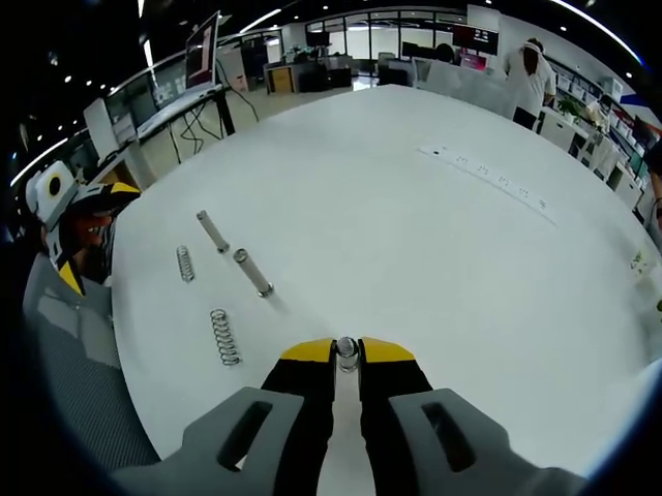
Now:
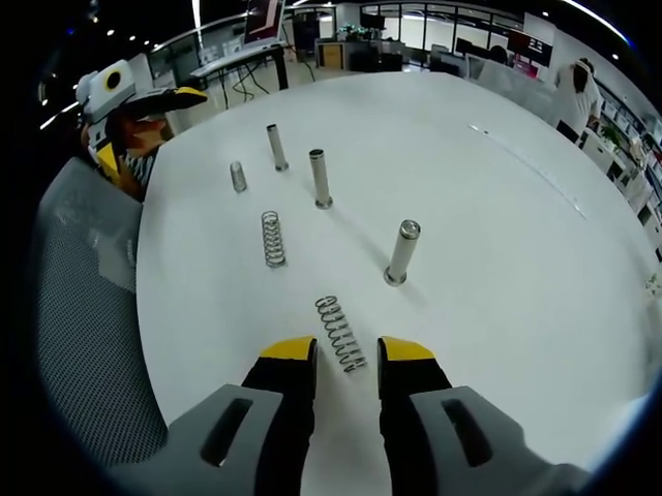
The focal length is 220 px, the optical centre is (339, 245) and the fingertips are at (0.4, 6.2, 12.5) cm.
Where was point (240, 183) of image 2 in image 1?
[187, 271]
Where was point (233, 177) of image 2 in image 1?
[179, 263]
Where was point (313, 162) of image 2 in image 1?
[241, 265]
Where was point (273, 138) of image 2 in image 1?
[207, 225]
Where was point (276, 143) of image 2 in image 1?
[211, 228]
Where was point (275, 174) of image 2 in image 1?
[218, 254]
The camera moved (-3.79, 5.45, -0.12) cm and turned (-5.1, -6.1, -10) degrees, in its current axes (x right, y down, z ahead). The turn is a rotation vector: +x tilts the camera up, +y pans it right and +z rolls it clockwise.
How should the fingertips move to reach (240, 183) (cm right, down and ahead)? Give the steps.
Same point in image 1: (187, 271)
Lens distortion: too large to triangulate
Estimated depth ≈ 23.0 cm
Right of the camera ≈ -11.5 cm
Down from the camera ≈ -7.2 cm
Offset = (right, down, depth) - fingertips = (-11.5, -7.2, 23.0) - (0.4, 6.2, 12.5) = (-11.9, -13.4, 10.5) cm
Between the fingers? no
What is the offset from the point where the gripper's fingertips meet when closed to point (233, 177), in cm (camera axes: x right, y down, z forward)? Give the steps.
Same point in image 1: (179, 263)
Lens distortion: too large to triangulate
Estimated depth ≈ 23.7 cm
Right of the camera ≈ -13.0 cm
Down from the camera ≈ -8.3 cm
Offset = (right, down, depth) - fingertips = (-13.0, -8.3, 23.7) - (0.4, 6.2, 12.5) = (-13.4, -14.5, 11.2) cm
Between the fingers? no
